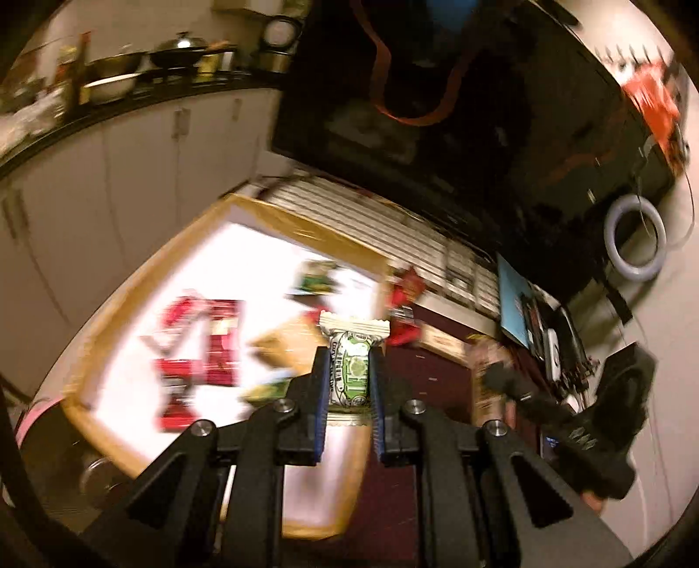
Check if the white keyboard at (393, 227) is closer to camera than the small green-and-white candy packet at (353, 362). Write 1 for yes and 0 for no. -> 0
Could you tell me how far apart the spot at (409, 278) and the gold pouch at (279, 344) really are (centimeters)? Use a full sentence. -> As the crow flies, the spot at (409, 278) to the gold pouch at (279, 344) is 20.3 cm.
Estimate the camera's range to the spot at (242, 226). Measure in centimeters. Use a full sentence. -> The spot at (242, 226) lies at roughly 33.3 cm from the camera.
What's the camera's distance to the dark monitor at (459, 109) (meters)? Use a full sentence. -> The dark monitor at (459, 109) has a depth from the camera of 0.295 m.
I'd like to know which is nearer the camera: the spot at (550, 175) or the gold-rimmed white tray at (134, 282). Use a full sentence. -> In this photo, of the spot at (550, 175) and the gold-rimmed white tray at (134, 282), the one closer to the camera is the gold-rimmed white tray at (134, 282).
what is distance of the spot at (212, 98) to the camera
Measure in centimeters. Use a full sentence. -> In this image, the depth of the spot at (212, 98) is roughly 87.4 cm.
